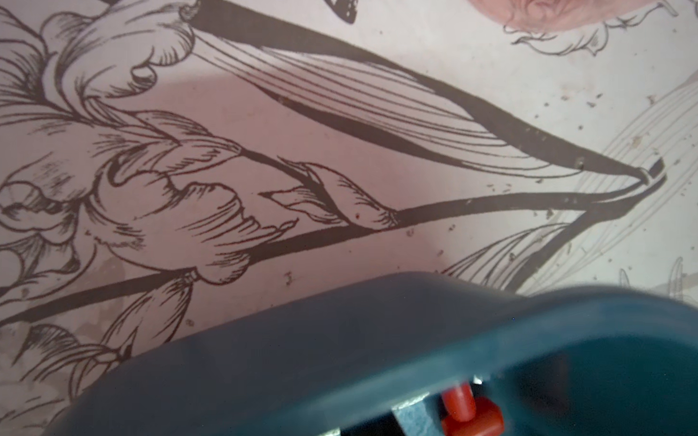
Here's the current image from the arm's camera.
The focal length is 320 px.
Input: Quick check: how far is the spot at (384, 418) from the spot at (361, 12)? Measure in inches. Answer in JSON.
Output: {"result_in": 4.1}
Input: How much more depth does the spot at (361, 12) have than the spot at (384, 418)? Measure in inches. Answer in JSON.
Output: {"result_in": 1.1}
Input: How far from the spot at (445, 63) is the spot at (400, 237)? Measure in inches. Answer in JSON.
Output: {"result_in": 2.3}
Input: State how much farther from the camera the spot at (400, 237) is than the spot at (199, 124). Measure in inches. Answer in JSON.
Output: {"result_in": 0.9}
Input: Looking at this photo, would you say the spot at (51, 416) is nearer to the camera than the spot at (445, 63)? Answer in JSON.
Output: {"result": true}
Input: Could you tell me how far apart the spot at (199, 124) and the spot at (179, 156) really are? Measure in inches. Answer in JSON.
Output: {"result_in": 0.4}
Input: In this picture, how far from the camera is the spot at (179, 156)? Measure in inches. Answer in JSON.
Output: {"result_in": 3.4}
